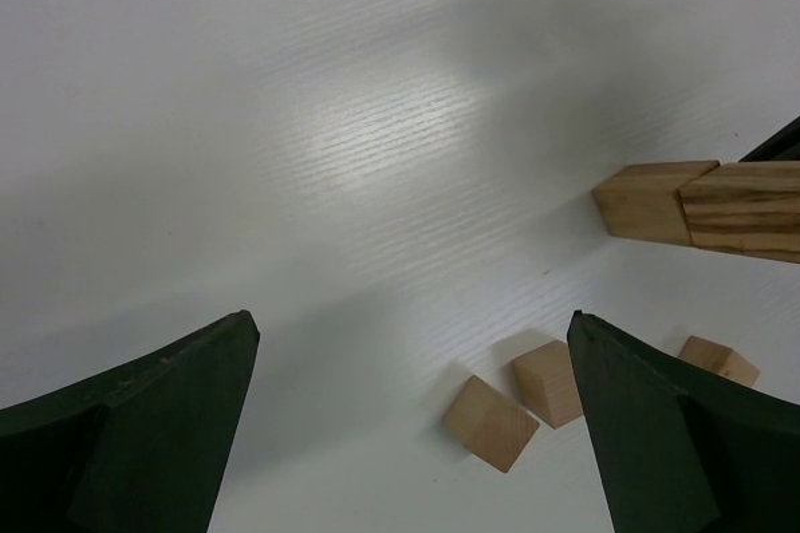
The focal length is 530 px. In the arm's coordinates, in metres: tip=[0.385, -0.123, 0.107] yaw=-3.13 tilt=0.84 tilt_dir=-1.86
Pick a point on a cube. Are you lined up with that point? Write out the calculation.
Cube: at (701, 352)
Spot straight below the gripper: (349, 283)
Gap right in the image ≈ 0.205 m
Gap up in the image ≈ -0.050 m
Image right, in the arm's axes = (cos(yaw), sin(yaw)) = (cos(-3.13), sin(-3.13)) = (-1.000, -0.012)
Image up, in the arm's axes = (-sin(yaw), cos(yaw)) = (0.012, -1.000)
Move = gap right × image right + gap up × image up = 0.205 × (-1.000, -0.012) + (-0.050) × (0.012, -1.000) = (-0.206, 0.048) m
New position = tip + move = (0.385, -0.123) + (-0.206, 0.048) = (0.179, -0.075) m
Length of the move = √((-0.206)² + 0.048²) = 0.212 m
Lined up (within 0.02 m)? 0.212 ≥ 0.02, so no
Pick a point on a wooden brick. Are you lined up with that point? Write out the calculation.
Wooden brick: at (492, 426)
Spot straight below the gripper: (349, 283)
Gap right in the image ≈ 0.061 m
Gap up in the image ≈ -0.068 m
Image right, in the arm's axes = (cos(yaw), sin(yaw)) = (cos(-3.13), sin(-3.13)) = (-1.000, -0.012)
Image up, in the arm's axes = (-sin(yaw), cos(yaw)) = (0.012, -1.000)
Move = gap right × image right + gap up × image up = 0.061 × (-1.000, -0.012) + (-0.068) × (0.012, -1.000) = (-0.062, 0.067) m
New position = tip + move = (0.385, -0.123) + (-0.062, 0.067) = (0.323, -0.056) m
Length of the move = √((-0.062)² + 0.067²) = 0.091 m
Lined up (within 0.02 m)? 0.091 ≥ 0.02, so no
